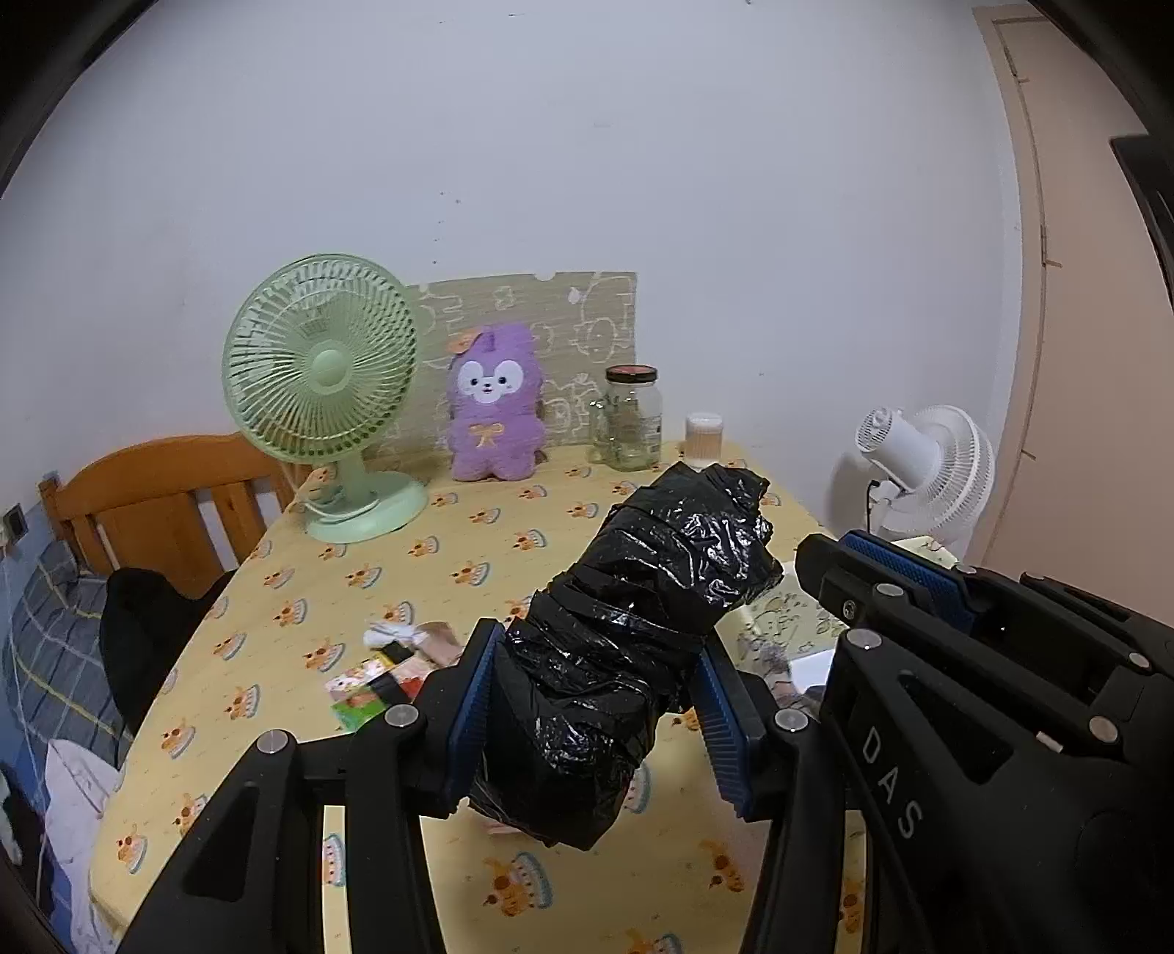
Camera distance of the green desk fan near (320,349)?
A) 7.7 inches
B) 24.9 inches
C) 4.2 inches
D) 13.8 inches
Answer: D)
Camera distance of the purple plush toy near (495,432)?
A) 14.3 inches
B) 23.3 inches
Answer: B)
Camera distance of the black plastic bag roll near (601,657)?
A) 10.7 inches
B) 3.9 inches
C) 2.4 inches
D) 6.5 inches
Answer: B)
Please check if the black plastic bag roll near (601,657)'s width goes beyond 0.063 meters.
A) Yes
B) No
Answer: B)
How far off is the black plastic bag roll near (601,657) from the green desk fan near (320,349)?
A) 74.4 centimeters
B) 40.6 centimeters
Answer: B)
